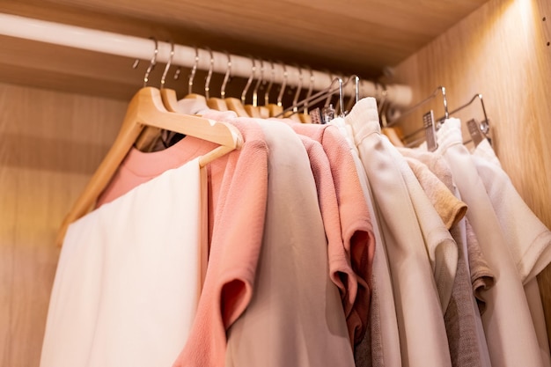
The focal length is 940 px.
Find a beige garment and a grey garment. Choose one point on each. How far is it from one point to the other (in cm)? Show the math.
Beige garment: at (430, 231), depth ~ 177.8 cm
Grey garment: at (472, 243), depth ~ 187.3 cm
Difference across the image ~ 10.2 cm
Depth difference = 187.3 - 177.8 = 9.5 cm
Straight-line distance = sqrt(difference across the image**2 + depth difference**2) = sqrt(10.2**2 + 9.5**2) = 13.9 cm
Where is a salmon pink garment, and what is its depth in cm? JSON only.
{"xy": [349, 228], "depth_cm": 166.6}
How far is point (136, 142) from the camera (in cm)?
220.2
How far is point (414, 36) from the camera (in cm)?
236.9
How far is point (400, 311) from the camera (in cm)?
175.0
